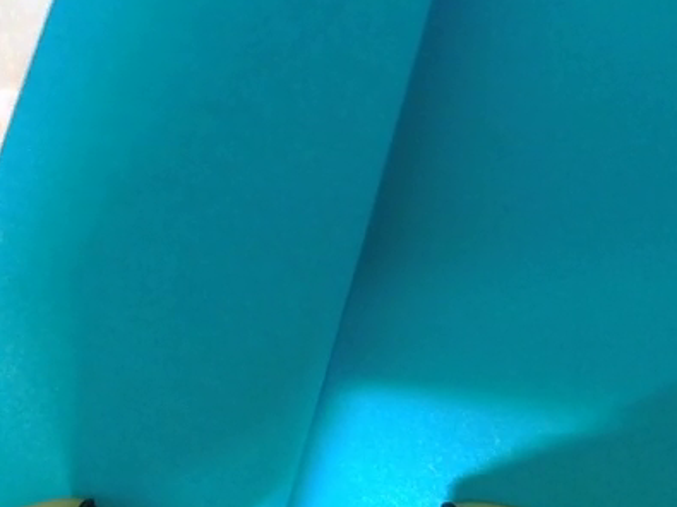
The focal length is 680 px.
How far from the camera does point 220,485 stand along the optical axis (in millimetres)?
96

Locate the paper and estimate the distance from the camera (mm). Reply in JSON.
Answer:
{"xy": [237, 201], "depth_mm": 91}

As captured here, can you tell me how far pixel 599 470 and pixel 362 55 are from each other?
0.055 metres

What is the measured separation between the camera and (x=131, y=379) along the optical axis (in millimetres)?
92

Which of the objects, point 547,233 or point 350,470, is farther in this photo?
point 350,470

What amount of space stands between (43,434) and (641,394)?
0.077m

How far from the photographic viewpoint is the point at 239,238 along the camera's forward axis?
0.301 ft

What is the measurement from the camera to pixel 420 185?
0.081 metres

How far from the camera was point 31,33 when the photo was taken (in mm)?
110

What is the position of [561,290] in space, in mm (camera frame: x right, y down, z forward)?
(24, 4, 77)

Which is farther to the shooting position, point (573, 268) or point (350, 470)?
point (350, 470)

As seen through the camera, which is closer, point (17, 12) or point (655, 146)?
point (655, 146)

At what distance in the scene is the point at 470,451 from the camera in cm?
8.6

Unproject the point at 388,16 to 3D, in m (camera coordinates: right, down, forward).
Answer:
(0.005, -0.027, 0.078)

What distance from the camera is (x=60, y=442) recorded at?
9.1cm

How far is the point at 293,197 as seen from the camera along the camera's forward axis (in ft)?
0.293

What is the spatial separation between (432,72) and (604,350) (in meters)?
0.036

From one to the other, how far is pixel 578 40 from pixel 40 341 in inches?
3.04
